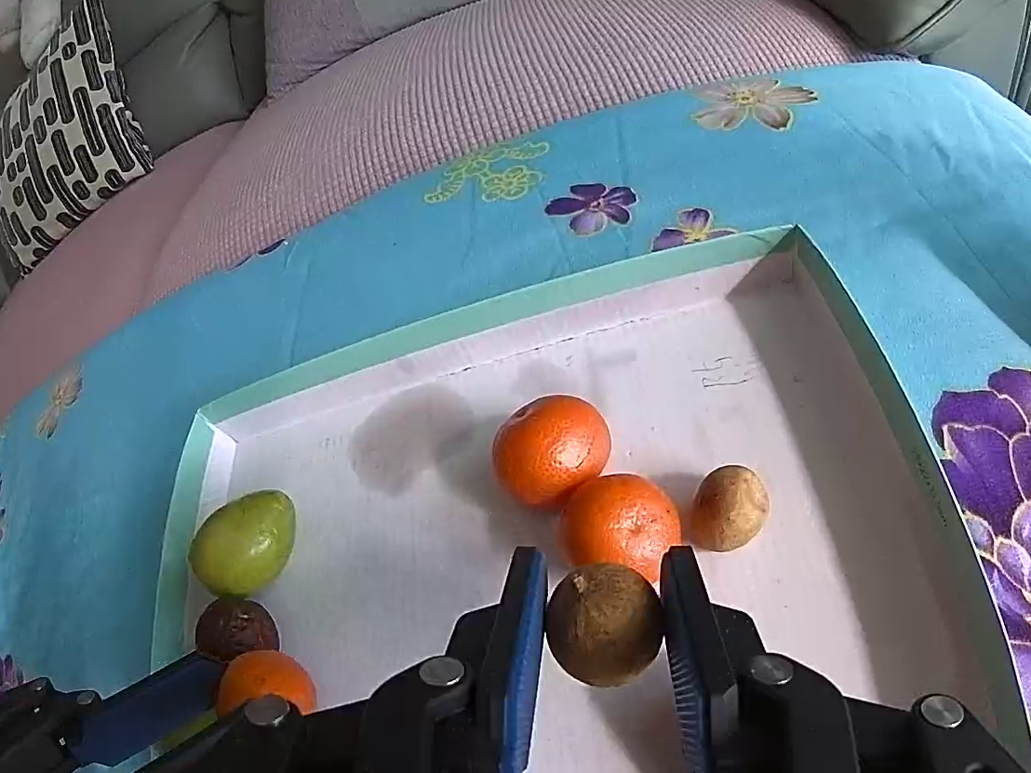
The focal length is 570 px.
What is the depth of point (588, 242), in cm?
26.7
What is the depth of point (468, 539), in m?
0.196
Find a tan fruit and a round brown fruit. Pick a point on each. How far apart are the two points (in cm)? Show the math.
Tan fruit: pixel (728, 509), depth ≈ 16.1 cm
Round brown fruit: pixel (605, 630), depth ≈ 10.3 cm
Offset in the image plane ≈ 3.9 cm
Depth offset = 16.1 − 10.3 = 5.8 cm
Total distance = √(offset in the image plane² + depth offset²) = √(3.9² + 5.8²) = 7.0 cm
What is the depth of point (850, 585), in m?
0.159
